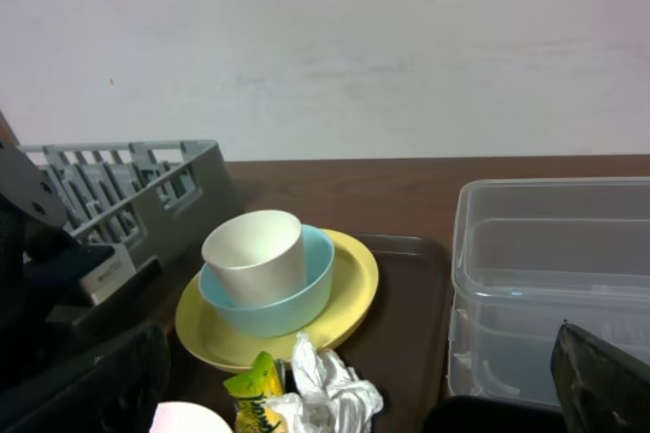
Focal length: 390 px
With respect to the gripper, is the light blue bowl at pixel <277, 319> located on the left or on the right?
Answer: left
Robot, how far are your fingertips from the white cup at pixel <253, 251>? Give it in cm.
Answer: 24.1cm
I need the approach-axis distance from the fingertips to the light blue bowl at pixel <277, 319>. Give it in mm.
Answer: 171mm
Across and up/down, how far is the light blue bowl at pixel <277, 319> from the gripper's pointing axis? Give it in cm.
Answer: left 6.2cm, then down 12.9cm
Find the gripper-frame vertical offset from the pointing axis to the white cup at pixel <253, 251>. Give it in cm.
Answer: down 9.0cm
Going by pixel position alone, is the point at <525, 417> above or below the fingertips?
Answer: below
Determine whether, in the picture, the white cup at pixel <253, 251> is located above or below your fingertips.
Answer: above
